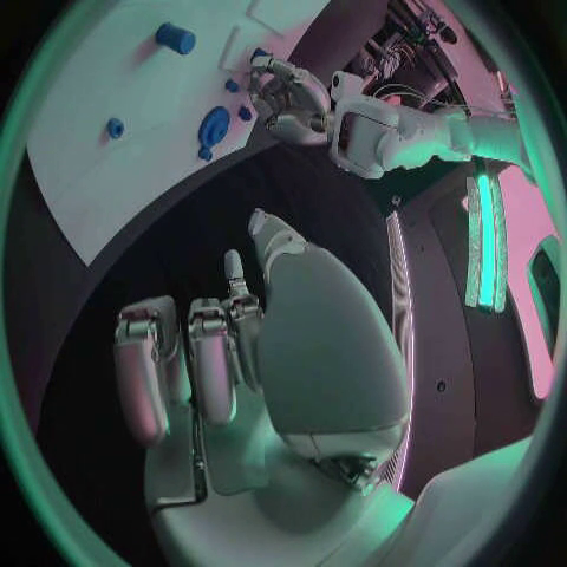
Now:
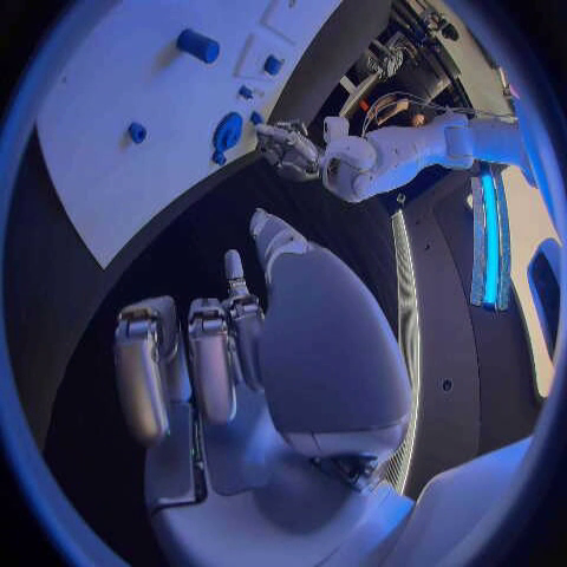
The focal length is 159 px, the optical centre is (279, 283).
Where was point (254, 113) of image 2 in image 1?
[242, 108]
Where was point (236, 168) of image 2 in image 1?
[224, 165]
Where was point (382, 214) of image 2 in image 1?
[376, 216]
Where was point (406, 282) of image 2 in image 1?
[401, 282]
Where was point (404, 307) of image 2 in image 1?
[398, 308]
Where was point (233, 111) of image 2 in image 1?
[219, 106]
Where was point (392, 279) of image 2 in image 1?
[387, 279]
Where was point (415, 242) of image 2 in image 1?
[409, 244]
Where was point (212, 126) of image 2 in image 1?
[196, 121]
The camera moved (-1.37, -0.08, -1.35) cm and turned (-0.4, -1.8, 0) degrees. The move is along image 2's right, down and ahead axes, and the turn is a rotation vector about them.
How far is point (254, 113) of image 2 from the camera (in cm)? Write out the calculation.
Same point in image 1: (242, 108)
Lens distortion: too large to triangulate
Depth ≈ 23.4 cm
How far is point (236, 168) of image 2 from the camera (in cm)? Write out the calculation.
Same point in image 1: (224, 165)
Lens distortion: too large to triangulate
Depth ≈ 38.1 cm
